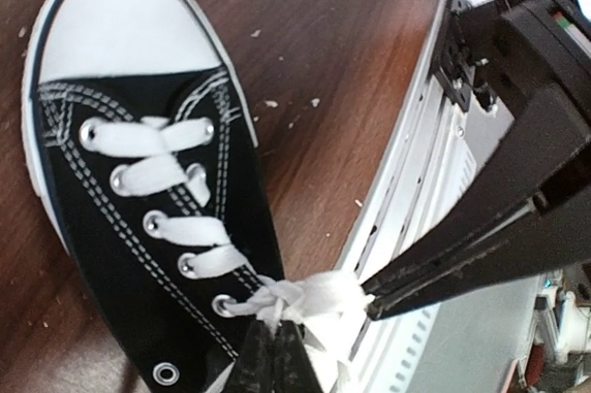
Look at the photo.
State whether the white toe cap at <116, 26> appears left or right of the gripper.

Going by the photo, left.

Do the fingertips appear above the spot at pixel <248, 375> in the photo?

Yes.

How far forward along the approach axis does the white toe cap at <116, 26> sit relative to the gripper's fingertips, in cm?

Still 4.8 centimetres.

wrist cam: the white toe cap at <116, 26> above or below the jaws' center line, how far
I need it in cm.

Go 8.4 centimetres up.

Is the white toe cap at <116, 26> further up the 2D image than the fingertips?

Yes.

